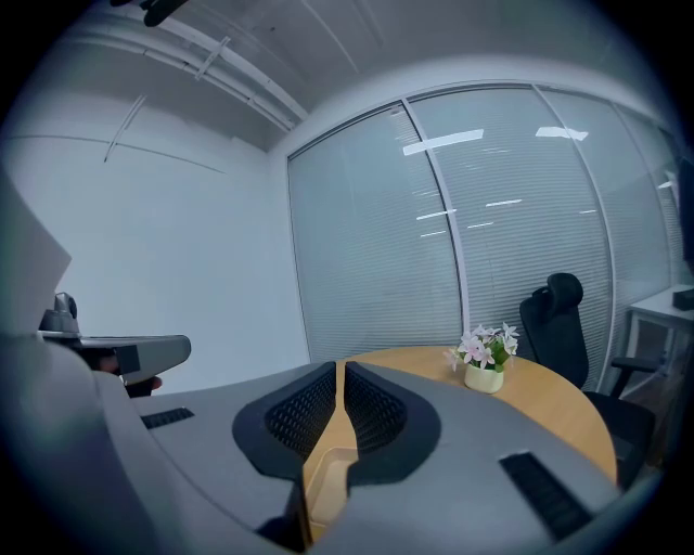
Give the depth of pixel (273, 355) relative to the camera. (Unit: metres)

Roughly 1.088 m from the viewpoint.

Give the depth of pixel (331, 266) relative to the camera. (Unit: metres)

Roughly 1.082 m from the viewpoint.

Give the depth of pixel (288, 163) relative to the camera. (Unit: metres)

Roughly 1.213 m from the viewpoint.

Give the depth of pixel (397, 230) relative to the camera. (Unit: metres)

Roughly 0.882 m from the viewpoint.

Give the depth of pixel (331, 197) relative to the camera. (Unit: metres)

Roughly 1.055 m from the viewpoint.

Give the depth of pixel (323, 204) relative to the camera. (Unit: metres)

Roughly 1.083 m from the viewpoint.

